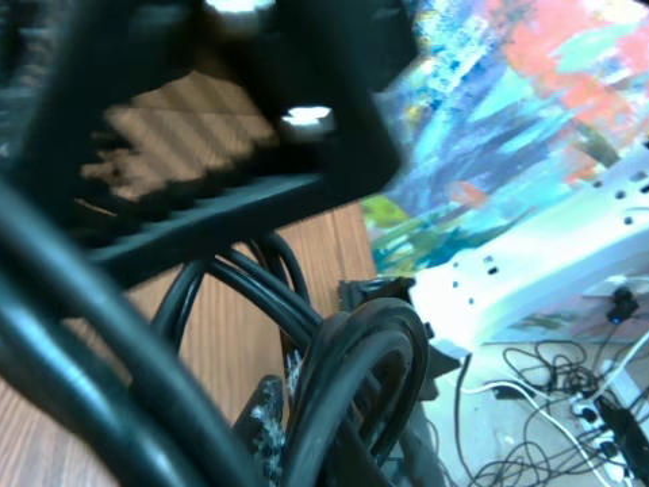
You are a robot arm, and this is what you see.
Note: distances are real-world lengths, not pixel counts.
> Measure the straight-line distance from the spot at (465, 282) to the spot at (47, 464).
39.8 cm
> What depth would a depth sensor at the camera report for the spot at (231, 35)?
6.5 cm
> Tell me if the spot at (47, 464) is farther away than the spot at (35, 146). Yes or no?
yes
> Which sits further from the lens, the spot at (423, 232) or the spot at (25, 277)?
the spot at (423, 232)
> Compute the depth of the spot at (45, 430) in camera coordinates.
40.1 cm
